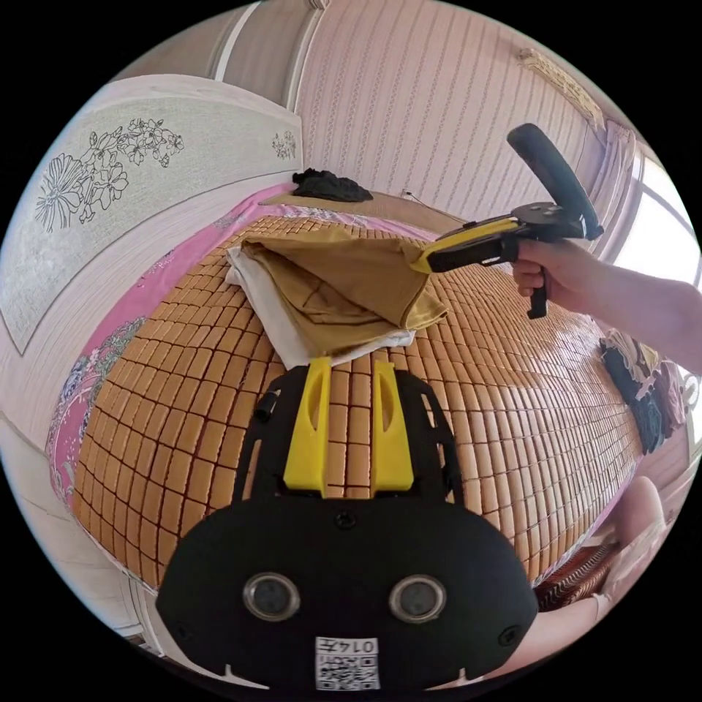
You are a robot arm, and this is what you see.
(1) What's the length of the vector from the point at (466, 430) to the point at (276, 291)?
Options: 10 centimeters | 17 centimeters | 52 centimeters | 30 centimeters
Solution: 30 centimeters
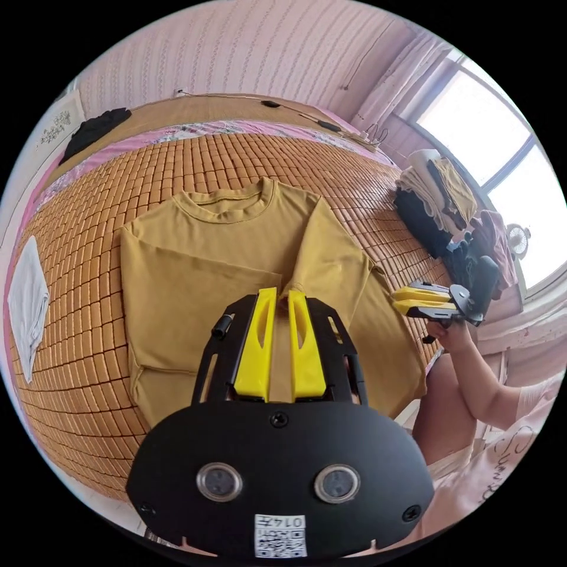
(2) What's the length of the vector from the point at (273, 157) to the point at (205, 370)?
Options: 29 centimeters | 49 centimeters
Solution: 49 centimeters
